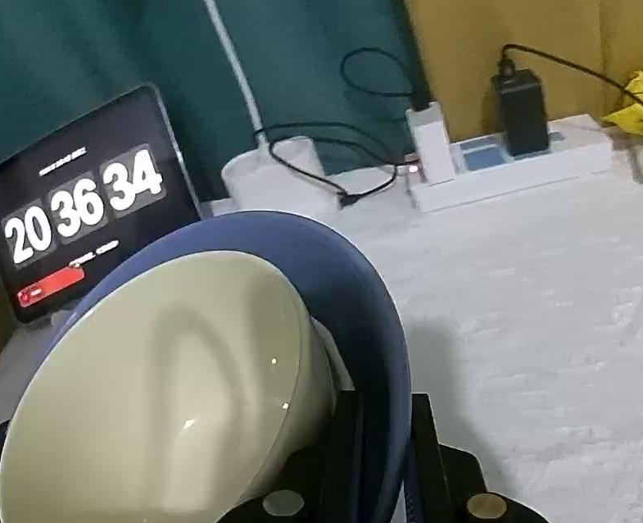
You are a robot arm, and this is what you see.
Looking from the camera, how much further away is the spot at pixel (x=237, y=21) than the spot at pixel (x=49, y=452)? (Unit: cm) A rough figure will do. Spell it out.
twenty-eight centimetres

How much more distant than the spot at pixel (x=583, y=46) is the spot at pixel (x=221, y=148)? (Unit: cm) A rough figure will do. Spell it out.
fourteen centimetres

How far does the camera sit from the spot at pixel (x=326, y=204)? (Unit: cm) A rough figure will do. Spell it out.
forty-seven centimetres

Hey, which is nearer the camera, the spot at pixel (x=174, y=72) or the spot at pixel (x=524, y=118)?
the spot at pixel (x=524, y=118)

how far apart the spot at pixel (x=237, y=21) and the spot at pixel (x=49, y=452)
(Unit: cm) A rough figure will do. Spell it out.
thirty-nine centimetres

